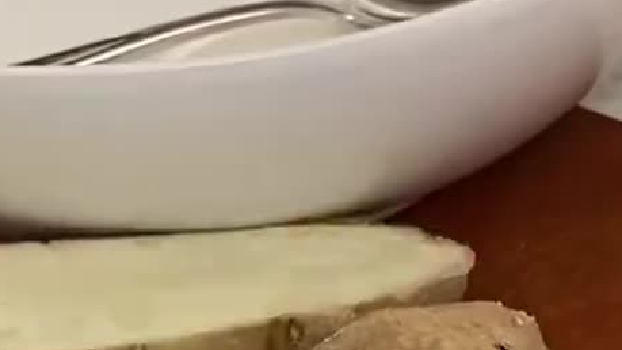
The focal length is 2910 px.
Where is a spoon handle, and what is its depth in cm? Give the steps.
Location: (180, 30)
Endpoints: (16, 64), (346, 12)
Apparent size = sqrt((346 - 16)**2 + (64 - 12)**2) = 334 px
Actual size ~ 8.1 cm
Depth = focal length * actual size / apparent size = 2910 * 8.1 / 334 = 70.6 cm
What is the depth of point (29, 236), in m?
0.655
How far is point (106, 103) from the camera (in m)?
0.612
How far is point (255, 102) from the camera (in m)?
0.621
